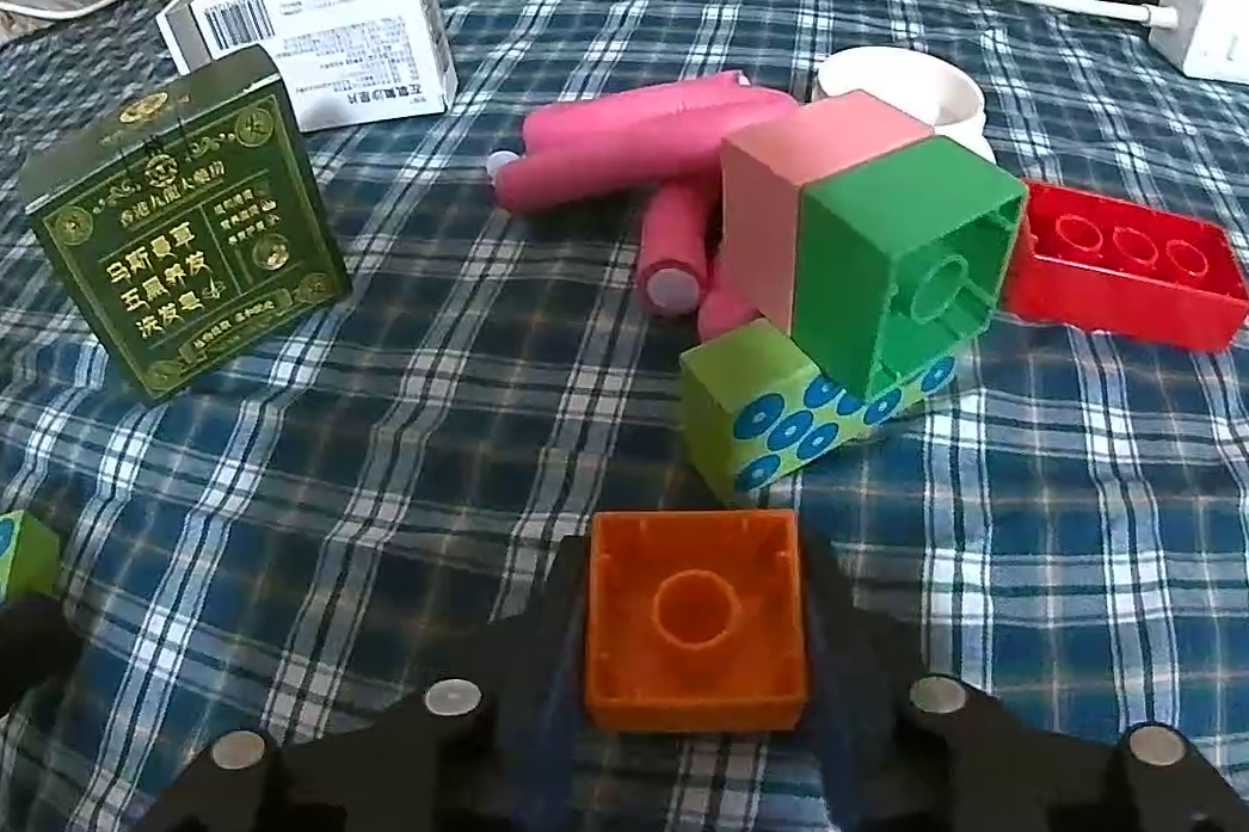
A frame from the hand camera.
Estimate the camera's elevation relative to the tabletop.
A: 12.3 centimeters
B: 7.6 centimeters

A

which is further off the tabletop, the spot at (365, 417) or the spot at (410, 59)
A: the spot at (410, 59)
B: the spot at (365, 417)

A

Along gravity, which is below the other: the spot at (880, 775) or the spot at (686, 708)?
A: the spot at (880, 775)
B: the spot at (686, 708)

B

